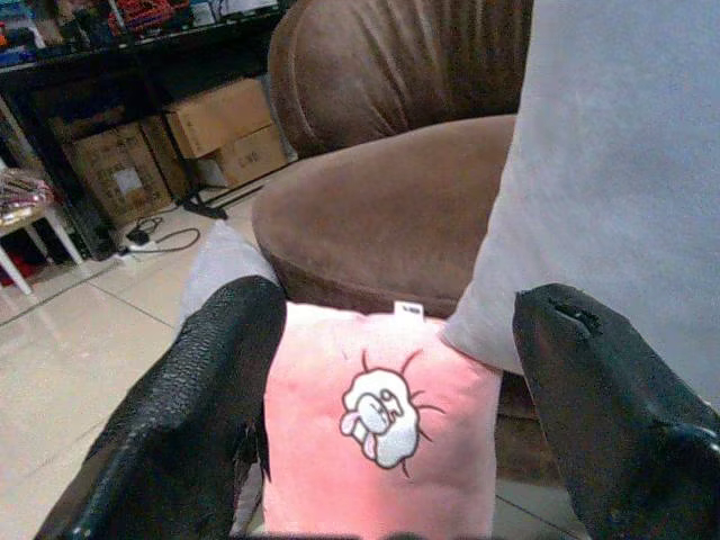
Find the real distance, not the image one, between point column 483, row 174 and point column 674, row 407. Roughly is fine.
Answer: ~483 mm.
Compute the depth of point column 702, row 82 in camera coordinates. Roughly is fine.
Answer: ~196 mm.
If you stretched a string from point column 66, row 422 straight to point column 302, row 186, how long would it be? Roughly is fine.
Answer: ~765 mm.
How far does the camera sit from point column 674, row 407? Roughly is fine.
Answer: ~61 mm.
